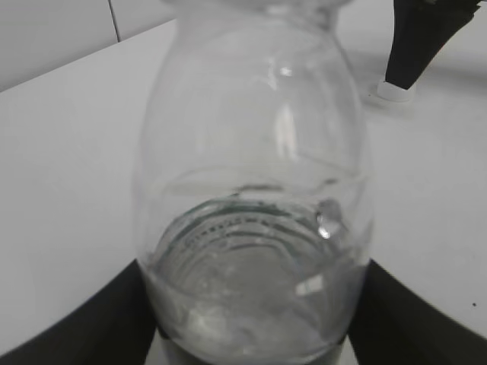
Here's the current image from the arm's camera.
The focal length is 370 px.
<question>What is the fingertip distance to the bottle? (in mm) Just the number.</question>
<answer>119</answer>
